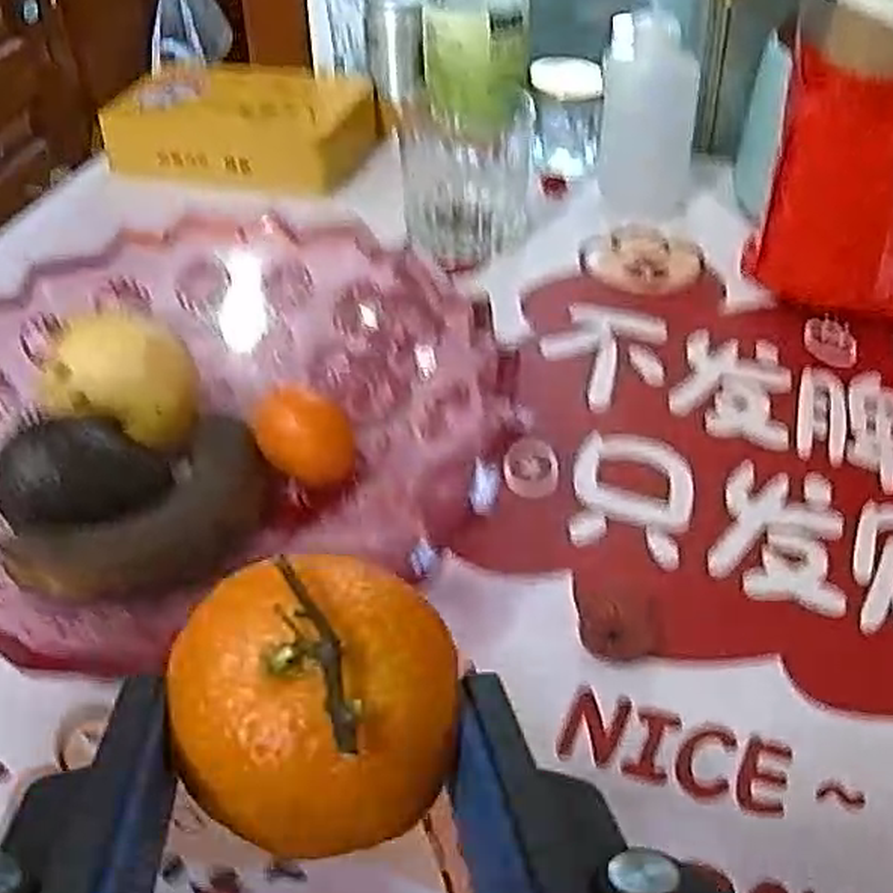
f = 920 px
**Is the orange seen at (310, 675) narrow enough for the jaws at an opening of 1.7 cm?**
nope

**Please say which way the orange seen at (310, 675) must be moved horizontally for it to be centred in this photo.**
right

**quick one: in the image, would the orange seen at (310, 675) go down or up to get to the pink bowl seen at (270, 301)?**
up

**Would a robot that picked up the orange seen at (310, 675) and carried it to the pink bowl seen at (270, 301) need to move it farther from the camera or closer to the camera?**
farther

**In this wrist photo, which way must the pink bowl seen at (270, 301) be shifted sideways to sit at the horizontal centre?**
right

